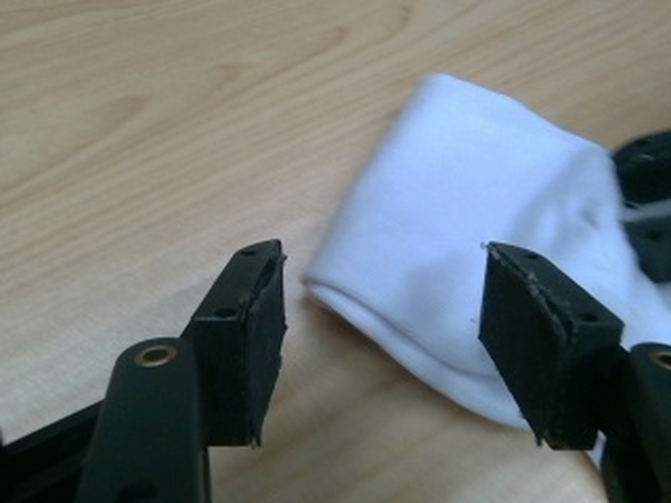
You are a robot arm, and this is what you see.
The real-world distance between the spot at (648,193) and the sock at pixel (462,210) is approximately 7.0 cm.
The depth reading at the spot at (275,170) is 14.7 cm.
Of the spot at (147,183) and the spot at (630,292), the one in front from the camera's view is the spot at (630,292).
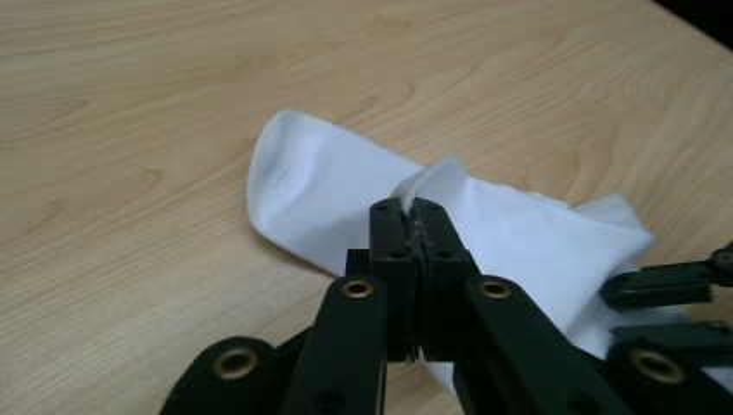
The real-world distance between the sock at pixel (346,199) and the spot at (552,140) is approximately 15.3 cm.
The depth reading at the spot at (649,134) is 27.3 cm.
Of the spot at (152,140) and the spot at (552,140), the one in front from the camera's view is the spot at (152,140).
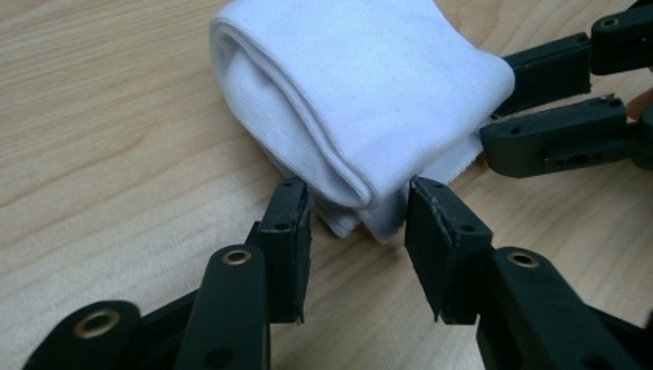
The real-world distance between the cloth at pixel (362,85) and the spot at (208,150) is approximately 6.3 cm.
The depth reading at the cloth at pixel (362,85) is 9.0 cm.
